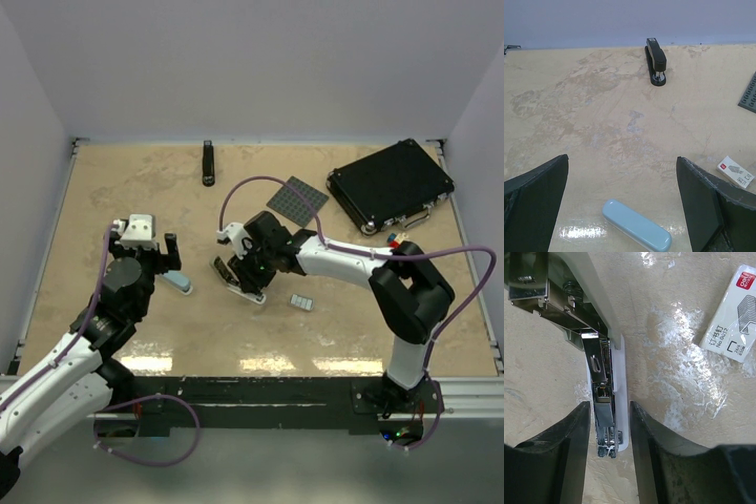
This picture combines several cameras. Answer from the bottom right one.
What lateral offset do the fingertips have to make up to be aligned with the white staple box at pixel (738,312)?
Looks like 0.082 meters to the right.
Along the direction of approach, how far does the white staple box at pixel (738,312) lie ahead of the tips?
Roughly 0.034 meters ahead of the tips.
